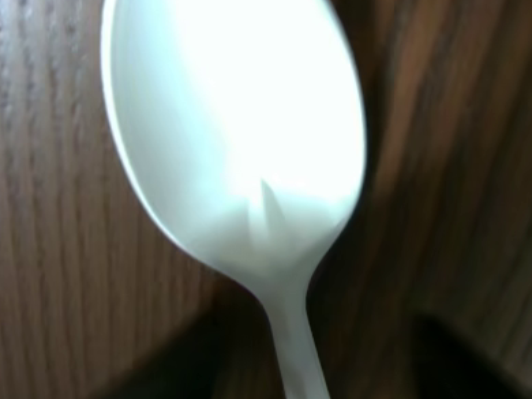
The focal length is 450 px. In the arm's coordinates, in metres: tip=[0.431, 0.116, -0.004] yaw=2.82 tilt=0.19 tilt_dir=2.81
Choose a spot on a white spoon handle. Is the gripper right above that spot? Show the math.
White spoon handle: at (299, 371)
Going straight down, the gripper lands at: (305, 328)
Error right in the picture ≈ -0.002 m
Error up in the picture ≈ -0.013 m
Picture right, in the arm's axes = (cos(yaw), sin(yaw)) = (cos(2.82), sin(2.82)) = (-0.949, 0.316)
Picture up, in the arm's axes = (-sin(yaw), cos(yaw)) = (-0.316, -0.949)
Move = error right * picture right + error up * picture up = -0.002 * (-0.949, 0.316) + (-0.013) * (-0.316, -0.949) = (0.006, 0.012) m
Target = tip + move = (0.431, 0.116) + (0.006, 0.012) = (0.437, 0.128) m
Distance to move = sqrt(0.006^2 + 0.012^2) = 0.013 m
Lined up (within 0.02 m)? 0.013 < 0.02, so yes
